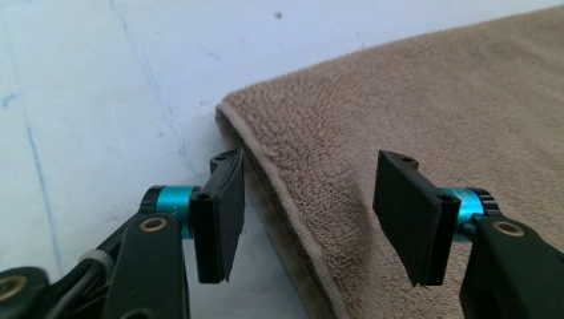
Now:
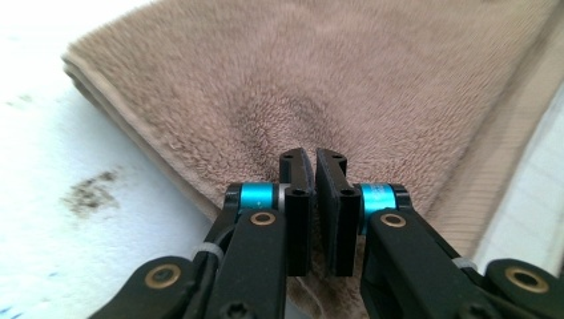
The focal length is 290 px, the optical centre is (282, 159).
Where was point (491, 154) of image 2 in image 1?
out of view
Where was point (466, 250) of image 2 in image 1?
out of view
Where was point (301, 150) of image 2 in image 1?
moved
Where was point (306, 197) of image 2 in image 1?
on the gripper
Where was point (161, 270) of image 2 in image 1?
on the gripper
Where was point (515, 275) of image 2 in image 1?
on the gripper
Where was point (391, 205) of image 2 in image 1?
on the gripper
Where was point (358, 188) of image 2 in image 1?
on the gripper
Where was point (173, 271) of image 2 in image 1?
on the gripper
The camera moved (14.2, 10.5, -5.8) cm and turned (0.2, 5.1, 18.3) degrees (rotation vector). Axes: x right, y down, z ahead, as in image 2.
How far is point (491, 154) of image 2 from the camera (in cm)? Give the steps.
In image 1: out of view, so can't triangulate
Estimated depth ~ 14.1 cm
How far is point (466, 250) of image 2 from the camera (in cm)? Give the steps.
In image 1: out of view, so can't triangulate
Estimated depth ~ 10.5 cm
